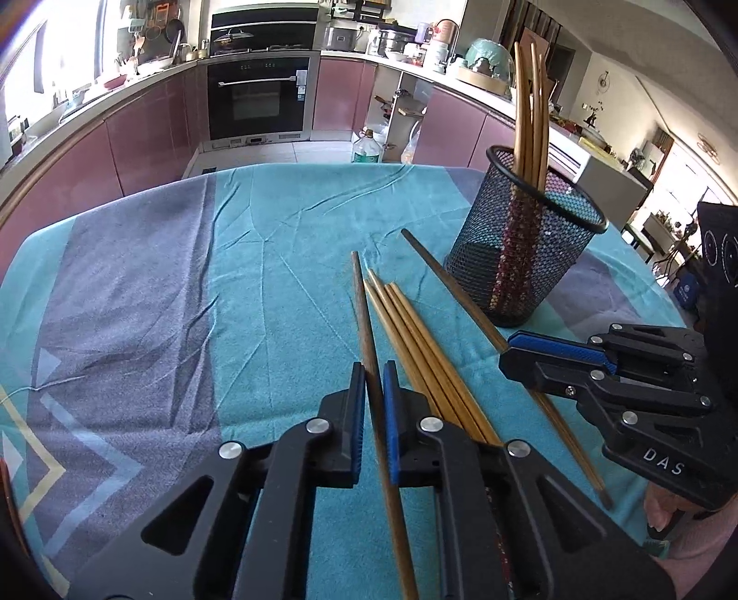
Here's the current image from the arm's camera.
Guess how far point (247, 390) is from the lens. Answer in centimetres. Round it.
=> 13 centimetres
Give an estimate of the distance between point (587, 319) and point (408, 183). Answer in centimetres. Round it.
=> 23 centimetres
How far away does point (447, 534) sit from the point where this was shot in centimetres? Round it.
=> 4 centimetres
Point (258, 233) and point (216, 438): which of them is farther from the lens?
=> point (258, 233)
Would you say point (408, 183) or point (399, 153) is farther from the camera?
=> point (399, 153)
